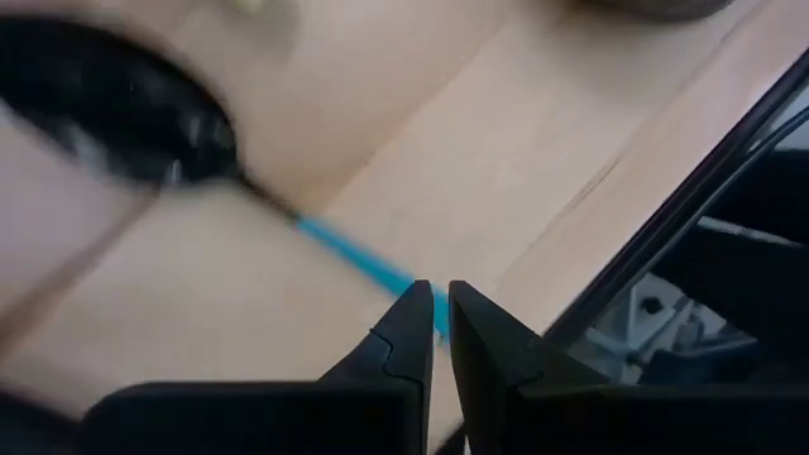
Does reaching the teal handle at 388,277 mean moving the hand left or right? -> left
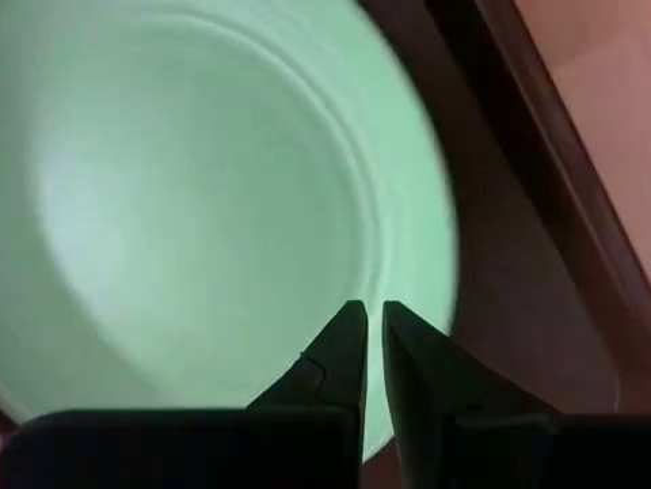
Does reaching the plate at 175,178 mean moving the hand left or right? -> left
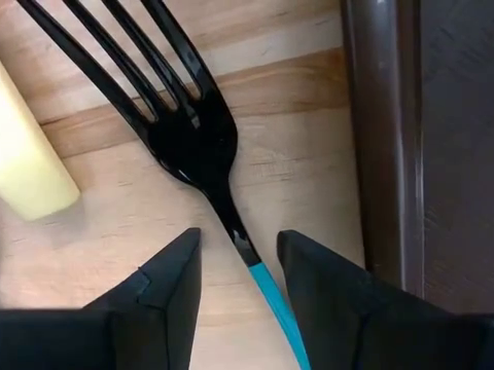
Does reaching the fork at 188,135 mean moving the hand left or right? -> left
